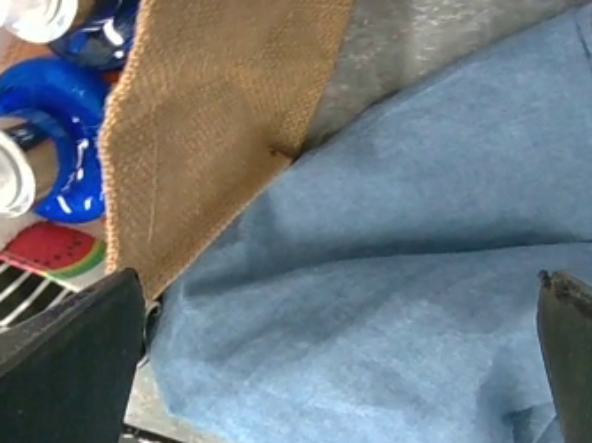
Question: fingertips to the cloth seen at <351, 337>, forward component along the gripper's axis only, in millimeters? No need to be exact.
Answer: approx. 60 millimeters

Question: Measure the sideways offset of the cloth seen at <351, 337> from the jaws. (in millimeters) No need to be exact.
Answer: right by 5 millimeters

